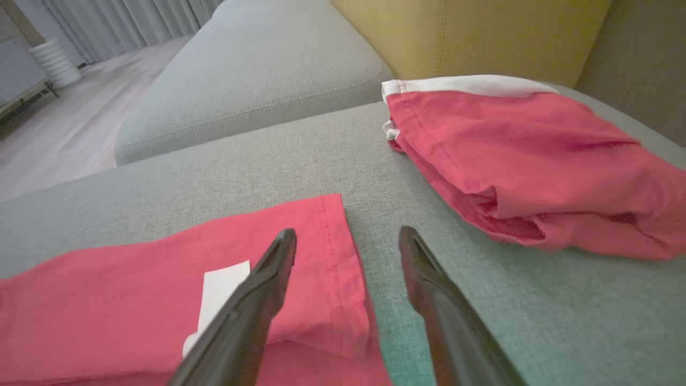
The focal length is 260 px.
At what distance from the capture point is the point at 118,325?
137 mm

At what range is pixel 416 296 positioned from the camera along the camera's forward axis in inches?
3.26

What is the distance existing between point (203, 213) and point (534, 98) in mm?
278

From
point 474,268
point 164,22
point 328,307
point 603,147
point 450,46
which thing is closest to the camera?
point 328,307

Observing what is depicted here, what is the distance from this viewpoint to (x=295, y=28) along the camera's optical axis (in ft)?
2.12

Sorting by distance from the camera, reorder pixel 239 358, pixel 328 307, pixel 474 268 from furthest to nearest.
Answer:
pixel 474 268
pixel 328 307
pixel 239 358

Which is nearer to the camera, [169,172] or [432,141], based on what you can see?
[432,141]

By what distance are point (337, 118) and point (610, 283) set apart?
0.887ft

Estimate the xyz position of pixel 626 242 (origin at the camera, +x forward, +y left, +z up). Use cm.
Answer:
(13.5, -15.2, -1.5)

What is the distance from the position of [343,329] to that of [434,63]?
442 millimetres

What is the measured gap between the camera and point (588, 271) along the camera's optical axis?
0.452ft

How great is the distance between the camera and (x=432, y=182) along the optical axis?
0.16m

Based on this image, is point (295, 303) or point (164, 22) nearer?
point (295, 303)

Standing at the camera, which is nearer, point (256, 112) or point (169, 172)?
point (169, 172)

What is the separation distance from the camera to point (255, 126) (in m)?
0.45

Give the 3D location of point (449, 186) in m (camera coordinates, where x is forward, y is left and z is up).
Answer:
(0.153, -0.062, 0.016)

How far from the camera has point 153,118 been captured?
1.510 feet

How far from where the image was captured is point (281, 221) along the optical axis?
167 mm

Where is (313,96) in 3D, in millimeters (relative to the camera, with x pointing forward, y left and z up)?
(446, 50, 199)

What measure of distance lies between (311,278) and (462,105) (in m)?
0.17

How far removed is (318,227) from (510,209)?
9.9cm

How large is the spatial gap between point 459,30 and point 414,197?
0.33 m

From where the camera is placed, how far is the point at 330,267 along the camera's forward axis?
141mm
